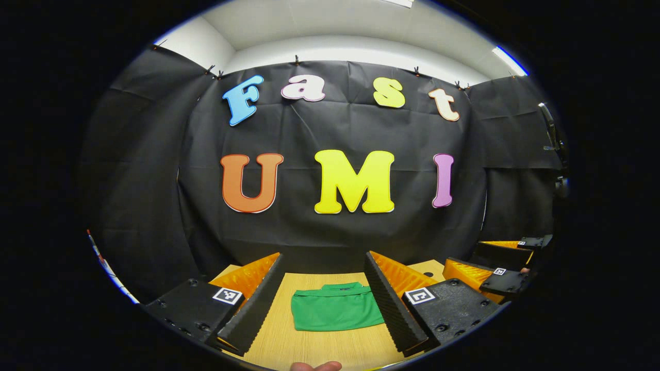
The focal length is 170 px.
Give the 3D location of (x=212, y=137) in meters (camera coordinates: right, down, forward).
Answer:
(-0.569, -0.286, 0.624)

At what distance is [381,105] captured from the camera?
679 millimetres

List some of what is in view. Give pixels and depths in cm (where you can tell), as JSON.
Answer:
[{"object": "green shirt", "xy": [336, 309], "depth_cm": 39.4}, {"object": "wooden table", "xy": [309, 350]}]

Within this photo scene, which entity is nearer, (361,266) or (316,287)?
(316,287)

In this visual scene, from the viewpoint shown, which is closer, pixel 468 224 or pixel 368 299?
pixel 368 299

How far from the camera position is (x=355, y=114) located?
67.1 centimetres

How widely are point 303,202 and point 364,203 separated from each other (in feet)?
0.807

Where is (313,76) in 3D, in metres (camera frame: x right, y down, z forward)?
(-0.080, -0.676, 0.671)

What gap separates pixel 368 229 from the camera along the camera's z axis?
0.646m

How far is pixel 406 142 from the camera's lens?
26.55 inches

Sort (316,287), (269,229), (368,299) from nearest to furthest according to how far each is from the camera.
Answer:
(368,299) < (316,287) < (269,229)

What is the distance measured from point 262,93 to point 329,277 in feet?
3.424

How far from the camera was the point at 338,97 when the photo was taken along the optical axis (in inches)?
26.50

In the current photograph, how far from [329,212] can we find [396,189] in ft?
0.994

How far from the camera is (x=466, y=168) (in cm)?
64.3

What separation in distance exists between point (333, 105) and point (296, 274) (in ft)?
2.877

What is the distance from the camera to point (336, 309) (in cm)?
39.1

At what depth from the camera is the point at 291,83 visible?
669 mm
